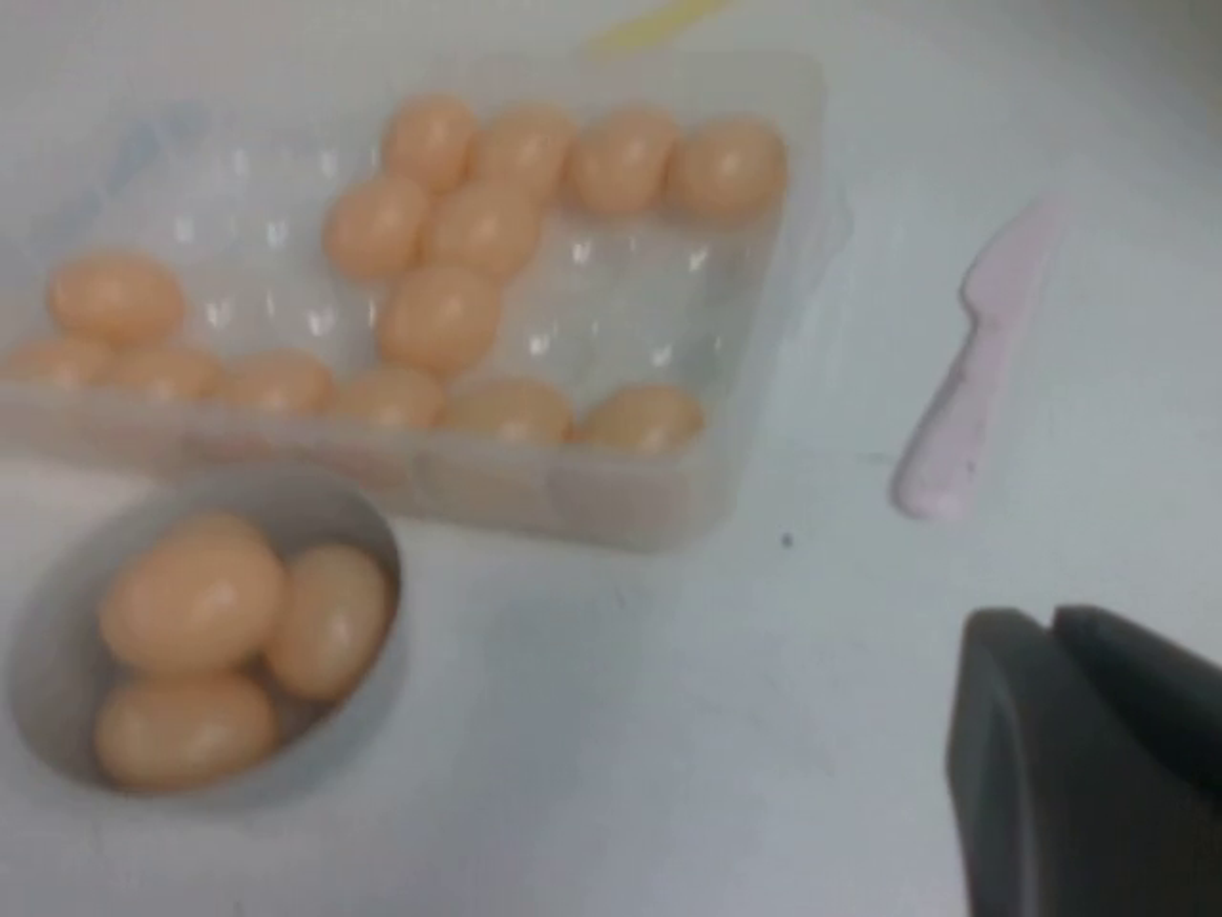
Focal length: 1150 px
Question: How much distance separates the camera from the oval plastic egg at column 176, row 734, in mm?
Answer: Maybe 329mm.

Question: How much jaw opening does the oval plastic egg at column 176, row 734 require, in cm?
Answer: Something like 3.1cm.

